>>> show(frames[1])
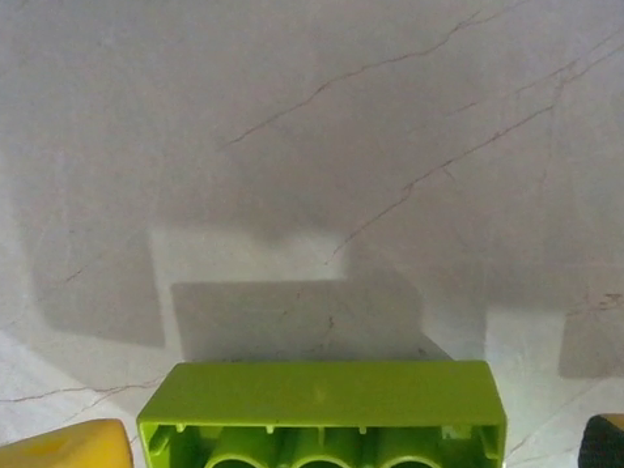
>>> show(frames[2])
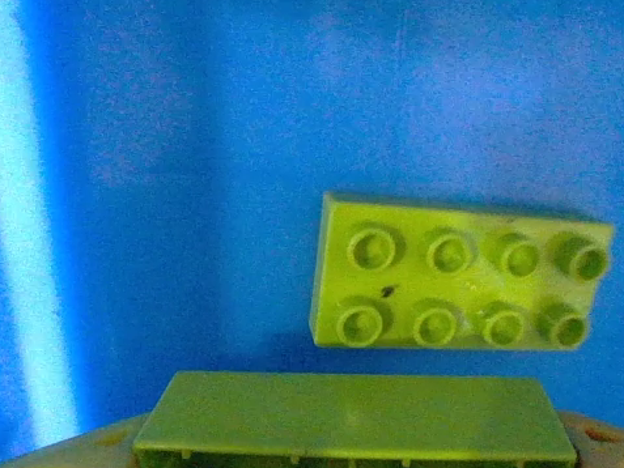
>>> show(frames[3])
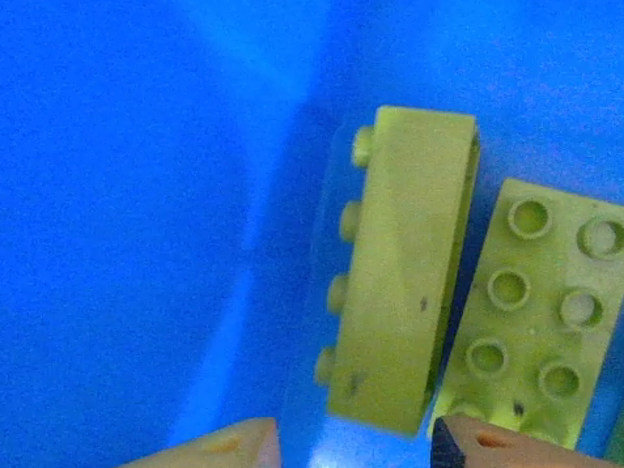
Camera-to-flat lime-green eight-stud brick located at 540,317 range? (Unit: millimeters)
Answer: 109
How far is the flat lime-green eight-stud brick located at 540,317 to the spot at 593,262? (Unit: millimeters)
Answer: 16
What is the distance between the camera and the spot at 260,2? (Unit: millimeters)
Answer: 90
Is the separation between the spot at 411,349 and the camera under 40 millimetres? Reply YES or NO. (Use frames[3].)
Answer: NO
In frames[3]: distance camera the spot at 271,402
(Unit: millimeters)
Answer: 128
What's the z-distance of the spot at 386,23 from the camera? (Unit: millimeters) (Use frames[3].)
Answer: 132
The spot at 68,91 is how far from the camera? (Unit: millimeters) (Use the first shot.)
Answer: 99
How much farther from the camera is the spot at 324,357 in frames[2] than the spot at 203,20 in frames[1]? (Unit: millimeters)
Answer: 27
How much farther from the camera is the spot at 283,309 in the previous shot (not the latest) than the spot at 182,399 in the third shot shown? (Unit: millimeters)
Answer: 22
